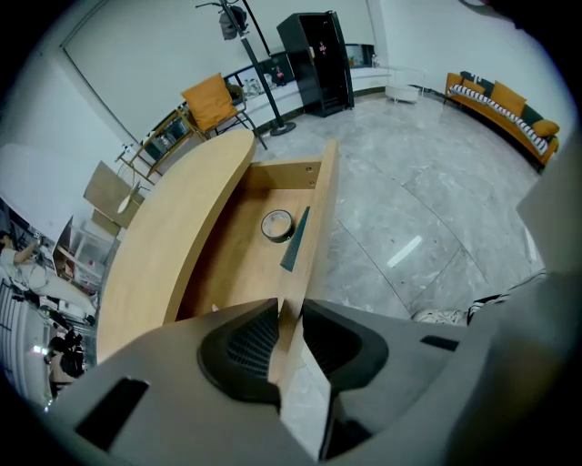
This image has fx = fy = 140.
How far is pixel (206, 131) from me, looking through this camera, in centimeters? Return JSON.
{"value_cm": 89.1}

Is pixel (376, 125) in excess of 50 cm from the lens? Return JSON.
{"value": true}

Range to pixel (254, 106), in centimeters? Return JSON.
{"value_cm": 113.7}

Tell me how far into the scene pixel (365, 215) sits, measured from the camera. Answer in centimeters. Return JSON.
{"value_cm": 57.8}

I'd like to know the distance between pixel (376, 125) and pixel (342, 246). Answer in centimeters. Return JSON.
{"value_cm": 119.4}

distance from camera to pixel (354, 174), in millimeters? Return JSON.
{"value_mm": 708}

